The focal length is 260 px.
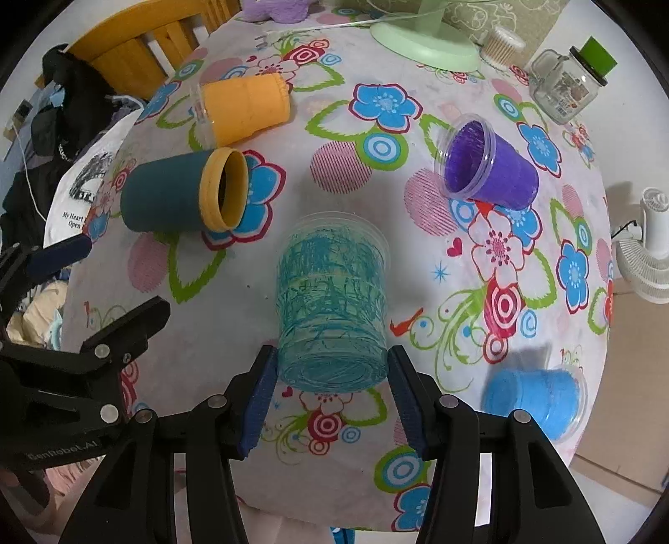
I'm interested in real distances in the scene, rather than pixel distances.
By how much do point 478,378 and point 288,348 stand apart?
179 millimetres

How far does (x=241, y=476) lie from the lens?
179 mm

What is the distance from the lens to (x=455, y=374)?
19.1 cm

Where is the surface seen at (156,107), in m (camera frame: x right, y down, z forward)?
(-0.238, -0.241, 0.222)

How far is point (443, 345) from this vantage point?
0.194 meters

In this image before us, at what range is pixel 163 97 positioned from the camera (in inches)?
8.82

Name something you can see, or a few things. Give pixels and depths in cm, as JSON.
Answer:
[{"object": "blue cup", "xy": [539, 397], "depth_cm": 13.5}]

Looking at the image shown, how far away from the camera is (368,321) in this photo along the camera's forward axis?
0.111m

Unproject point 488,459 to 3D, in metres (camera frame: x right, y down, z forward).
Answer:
(0.158, 0.176, 0.181)

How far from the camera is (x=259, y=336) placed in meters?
0.194

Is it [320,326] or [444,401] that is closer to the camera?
[444,401]

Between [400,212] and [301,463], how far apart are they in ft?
0.758

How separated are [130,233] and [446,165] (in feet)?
1.063

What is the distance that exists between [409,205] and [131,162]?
1.041 ft

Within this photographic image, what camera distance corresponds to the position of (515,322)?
0.196 meters

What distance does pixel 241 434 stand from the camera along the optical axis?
0.205 ft

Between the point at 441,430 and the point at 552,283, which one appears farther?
the point at 552,283

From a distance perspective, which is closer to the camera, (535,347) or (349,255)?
(349,255)
